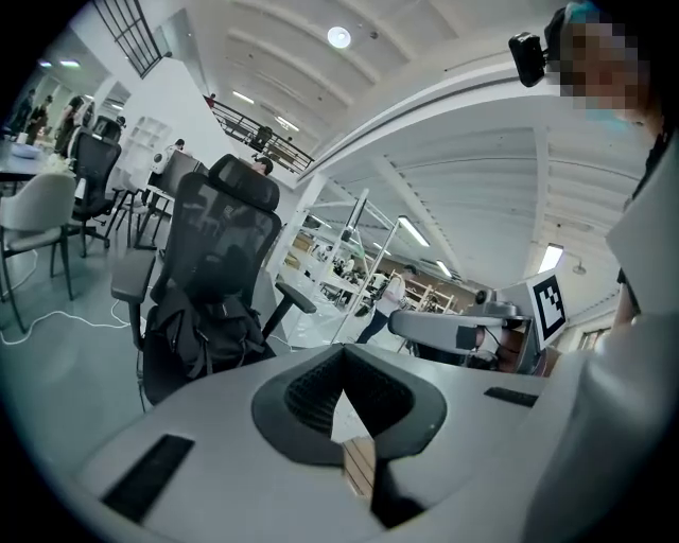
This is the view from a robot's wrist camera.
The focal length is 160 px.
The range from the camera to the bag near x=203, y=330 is 42 centimeters.
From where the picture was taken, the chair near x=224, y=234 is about 63 centimeters away.
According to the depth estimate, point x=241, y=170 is 61 centimeters from the camera.
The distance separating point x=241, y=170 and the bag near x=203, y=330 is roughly 70 centimeters.
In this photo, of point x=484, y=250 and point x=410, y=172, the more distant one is point x=484, y=250.
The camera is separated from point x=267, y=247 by 82 centimeters.
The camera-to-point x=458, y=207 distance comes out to 216 centimeters.
